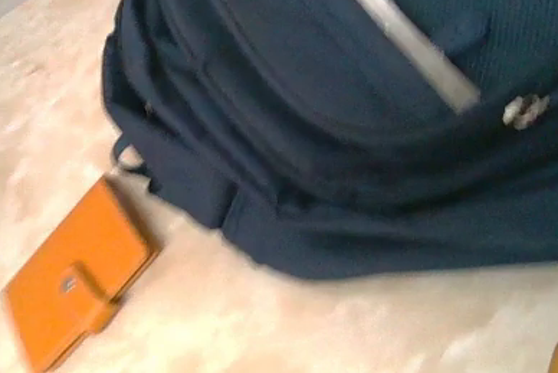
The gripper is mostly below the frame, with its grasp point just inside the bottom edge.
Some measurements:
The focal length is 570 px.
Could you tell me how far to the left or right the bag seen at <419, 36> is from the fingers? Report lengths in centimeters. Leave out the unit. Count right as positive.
5.9
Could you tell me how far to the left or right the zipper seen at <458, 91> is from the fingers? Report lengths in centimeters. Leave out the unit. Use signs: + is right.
6.8
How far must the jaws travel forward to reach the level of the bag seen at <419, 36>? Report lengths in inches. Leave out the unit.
5.9
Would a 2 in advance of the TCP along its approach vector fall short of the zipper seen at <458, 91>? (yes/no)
yes
